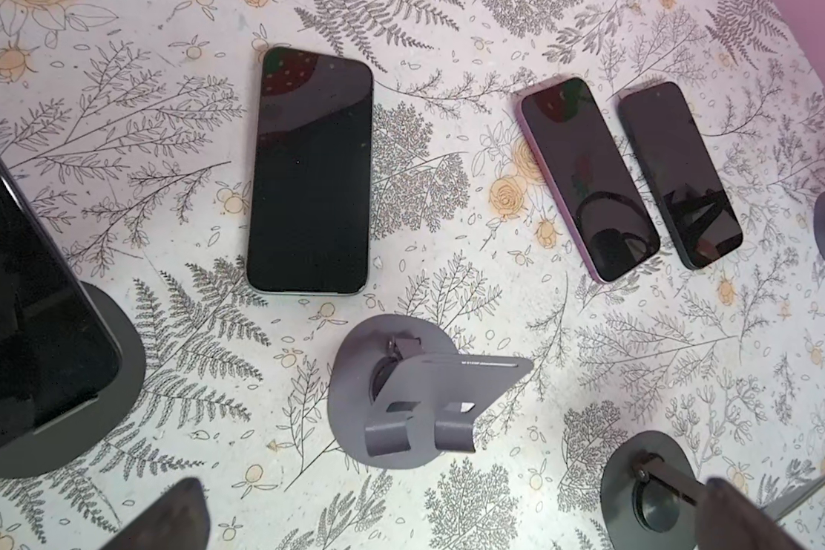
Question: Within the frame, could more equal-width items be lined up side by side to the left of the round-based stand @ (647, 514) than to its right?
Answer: yes

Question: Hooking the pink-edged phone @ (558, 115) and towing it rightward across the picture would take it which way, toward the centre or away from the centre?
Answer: away from the centre

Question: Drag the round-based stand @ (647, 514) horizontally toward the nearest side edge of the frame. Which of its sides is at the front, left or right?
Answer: right

